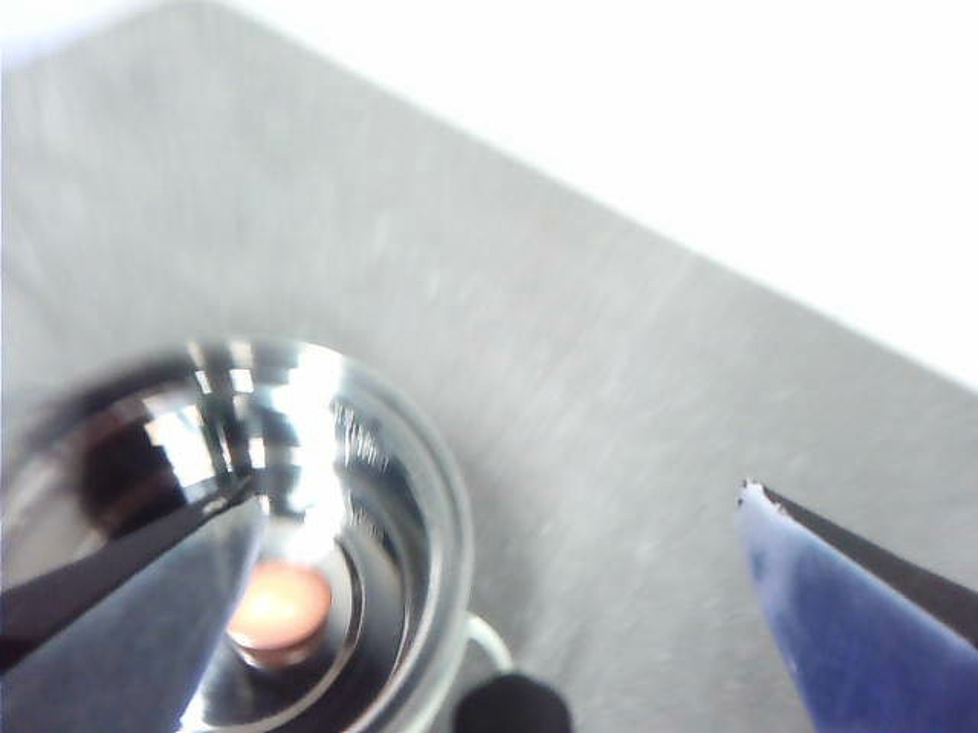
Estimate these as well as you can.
| fingertip distance (the pot seen at (413, 503)) (mm) | 249 |
| distance, fingertips to the egg seen at (278, 608) (mm) | 318 |
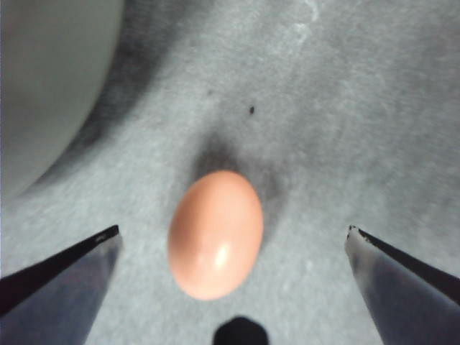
| fingertip distance (the egg) (mm) | 10 |
